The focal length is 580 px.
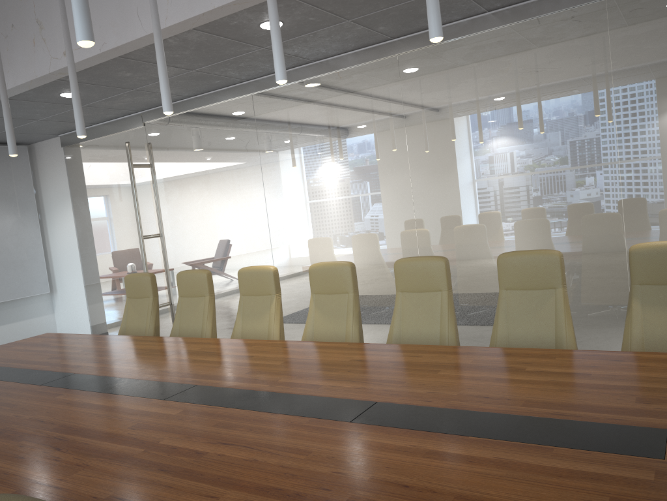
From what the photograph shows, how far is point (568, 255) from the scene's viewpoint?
213 inches

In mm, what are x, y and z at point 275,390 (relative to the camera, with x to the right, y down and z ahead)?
(-315, 764, 3158)

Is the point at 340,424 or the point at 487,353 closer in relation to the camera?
the point at 340,424

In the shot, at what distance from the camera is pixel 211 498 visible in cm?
202

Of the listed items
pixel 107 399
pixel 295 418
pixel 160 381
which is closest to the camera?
pixel 295 418

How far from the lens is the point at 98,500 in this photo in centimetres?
210

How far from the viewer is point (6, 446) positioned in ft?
9.12

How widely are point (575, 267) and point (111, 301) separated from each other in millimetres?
6920

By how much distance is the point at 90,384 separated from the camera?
375 centimetres

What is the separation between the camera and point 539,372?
294 centimetres

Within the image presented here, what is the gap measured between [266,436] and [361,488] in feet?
2.26

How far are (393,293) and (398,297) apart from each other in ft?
6.73

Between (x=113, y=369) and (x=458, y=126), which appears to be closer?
(x=113, y=369)

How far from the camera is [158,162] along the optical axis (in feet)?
26.8

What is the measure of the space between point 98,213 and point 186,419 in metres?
6.97

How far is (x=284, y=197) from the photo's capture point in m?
7.08

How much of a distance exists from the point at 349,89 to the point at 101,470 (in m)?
4.98

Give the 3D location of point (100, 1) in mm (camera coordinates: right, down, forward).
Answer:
(-2093, -2234, 5192)

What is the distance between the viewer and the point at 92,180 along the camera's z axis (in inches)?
355

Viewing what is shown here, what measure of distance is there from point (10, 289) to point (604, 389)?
364 inches

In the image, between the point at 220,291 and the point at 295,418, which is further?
the point at 220,291

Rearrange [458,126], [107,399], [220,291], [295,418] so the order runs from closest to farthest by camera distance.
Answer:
[295,418]
[107,399]
[458,126]
[220,291]

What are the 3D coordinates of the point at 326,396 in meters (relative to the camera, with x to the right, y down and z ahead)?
(-0.04, 0.75, 2.96)
